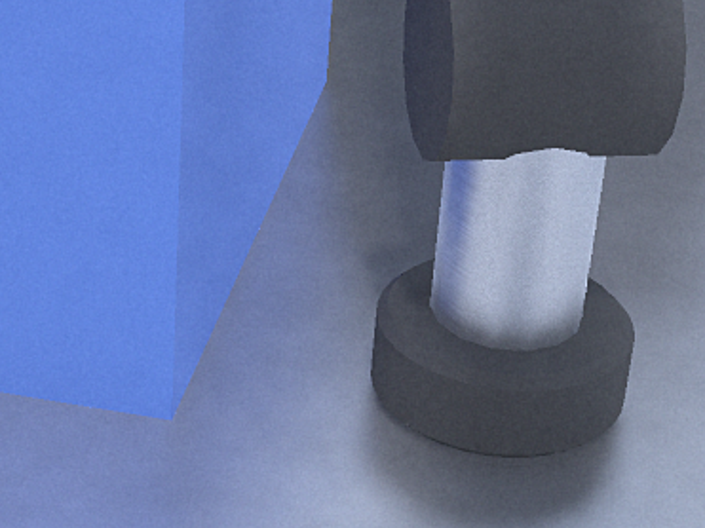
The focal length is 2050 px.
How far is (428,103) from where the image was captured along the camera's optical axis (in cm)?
68.9

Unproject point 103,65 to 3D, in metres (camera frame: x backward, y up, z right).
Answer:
(-0.667, 0.065, -0.081)

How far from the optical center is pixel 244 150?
796 mm

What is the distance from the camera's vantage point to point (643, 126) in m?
0.679

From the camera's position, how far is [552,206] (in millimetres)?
696

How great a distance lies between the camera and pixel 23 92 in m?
0.677

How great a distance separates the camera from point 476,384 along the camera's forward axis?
2.327 feet

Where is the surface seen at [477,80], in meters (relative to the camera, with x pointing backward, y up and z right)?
(-0.658, 0.059, 0.040)

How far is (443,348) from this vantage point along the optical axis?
0.721m

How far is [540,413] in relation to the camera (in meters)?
0.714

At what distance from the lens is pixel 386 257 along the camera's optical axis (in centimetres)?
84.5
